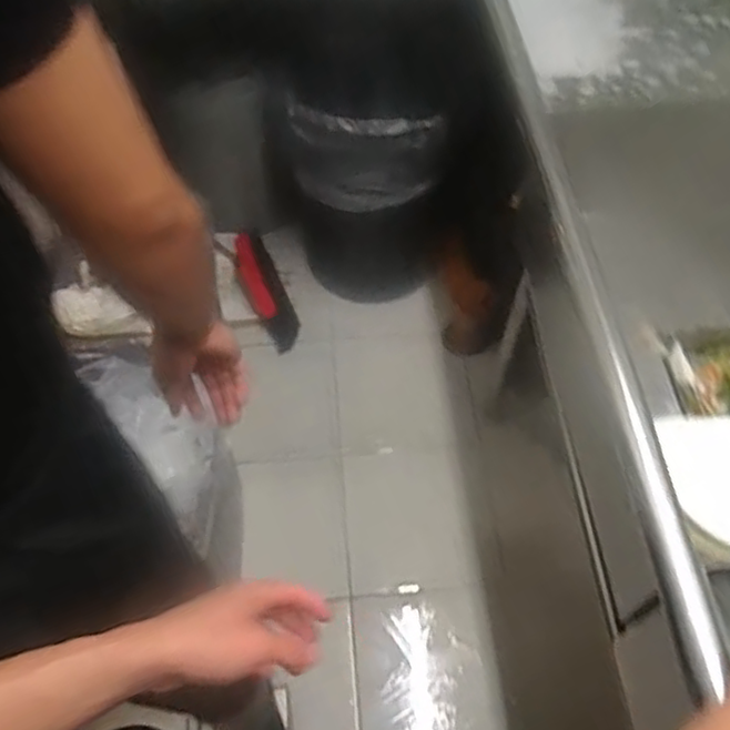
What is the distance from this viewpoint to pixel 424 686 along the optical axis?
53.56 inches

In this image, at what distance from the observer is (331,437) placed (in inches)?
66.19

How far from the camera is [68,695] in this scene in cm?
44.6

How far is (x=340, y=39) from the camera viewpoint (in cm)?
139.6

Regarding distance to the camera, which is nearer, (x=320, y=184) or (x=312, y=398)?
(x=320, y=184)

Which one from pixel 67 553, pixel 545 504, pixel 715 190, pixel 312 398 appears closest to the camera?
pixel 67 553

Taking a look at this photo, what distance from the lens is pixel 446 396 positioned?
175.1 cm

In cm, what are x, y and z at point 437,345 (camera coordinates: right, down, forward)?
(17.7, -4.7, 179.0)

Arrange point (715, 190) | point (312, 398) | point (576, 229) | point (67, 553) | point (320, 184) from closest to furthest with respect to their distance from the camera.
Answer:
point (67, 553), point (576, 229), point (715, 190), point (320, 184), point (312, 398)

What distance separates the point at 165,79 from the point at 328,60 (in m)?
0.322

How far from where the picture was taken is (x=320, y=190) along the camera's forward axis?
4.689 ft

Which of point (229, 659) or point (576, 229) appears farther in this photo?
point (576, 229)

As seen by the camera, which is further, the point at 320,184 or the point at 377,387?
the point at 377,387

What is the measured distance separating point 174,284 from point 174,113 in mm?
1142

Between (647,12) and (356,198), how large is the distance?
0.607 metres

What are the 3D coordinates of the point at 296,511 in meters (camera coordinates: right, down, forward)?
(-0.151, 0.326, 1.633)

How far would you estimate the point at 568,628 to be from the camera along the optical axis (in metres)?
1.416

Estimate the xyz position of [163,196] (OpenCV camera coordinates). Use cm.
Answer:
(-12.0, -10.0, 44.0)

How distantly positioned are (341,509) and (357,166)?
2.440ft

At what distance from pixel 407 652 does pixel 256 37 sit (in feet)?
3.895

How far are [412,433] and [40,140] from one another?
141.1 centimetres

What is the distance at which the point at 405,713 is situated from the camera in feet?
4.388

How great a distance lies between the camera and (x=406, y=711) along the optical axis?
1340mm
